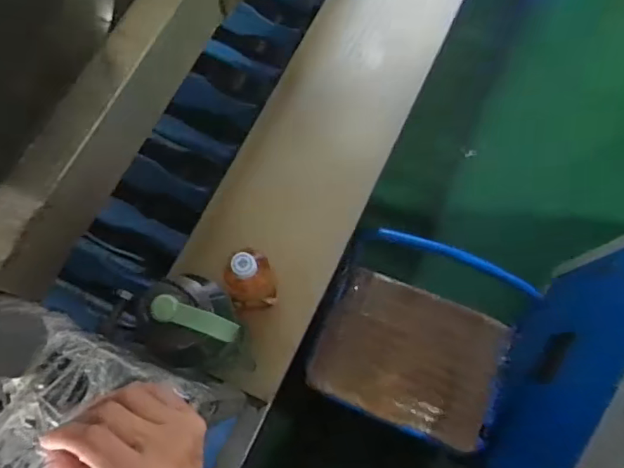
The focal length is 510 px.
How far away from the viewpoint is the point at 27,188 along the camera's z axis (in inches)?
16.79

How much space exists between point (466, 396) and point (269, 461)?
628mm

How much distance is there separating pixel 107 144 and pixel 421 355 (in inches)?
28.27

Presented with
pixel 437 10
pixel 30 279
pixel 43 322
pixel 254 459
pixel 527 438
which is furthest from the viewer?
pixel 254 459

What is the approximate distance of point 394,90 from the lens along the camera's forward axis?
2.911ft

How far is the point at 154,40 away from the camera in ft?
1.58

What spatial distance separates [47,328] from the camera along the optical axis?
0.38 metres

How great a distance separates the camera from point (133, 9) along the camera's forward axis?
1.619 feet

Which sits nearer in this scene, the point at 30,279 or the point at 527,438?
the point at 30,279

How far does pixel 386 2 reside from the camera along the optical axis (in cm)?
104.4

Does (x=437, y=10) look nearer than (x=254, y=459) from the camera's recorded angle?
Yes

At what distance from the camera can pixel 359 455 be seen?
1240mm

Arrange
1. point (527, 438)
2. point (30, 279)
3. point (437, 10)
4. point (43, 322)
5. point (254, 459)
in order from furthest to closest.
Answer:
1. point (254, 459)
2. point (437, 10)
3. point (527, 438)
4. point (30, 279)
5. point (43, 322)

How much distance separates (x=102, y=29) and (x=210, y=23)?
0.14 m

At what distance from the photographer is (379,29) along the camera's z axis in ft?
3.38

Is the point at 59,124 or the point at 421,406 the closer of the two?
the point at 59,124

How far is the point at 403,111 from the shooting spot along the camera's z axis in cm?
90.0

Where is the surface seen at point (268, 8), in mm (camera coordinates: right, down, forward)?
(-117, -608, 1367)

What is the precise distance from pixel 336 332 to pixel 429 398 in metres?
0.21

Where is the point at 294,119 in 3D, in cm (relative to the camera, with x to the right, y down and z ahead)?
(-3.0, -19.8, 88.1)

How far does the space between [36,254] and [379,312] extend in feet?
2.28

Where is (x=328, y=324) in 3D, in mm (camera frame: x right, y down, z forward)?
(33, 180, 1015)

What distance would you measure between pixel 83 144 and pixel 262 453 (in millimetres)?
1131
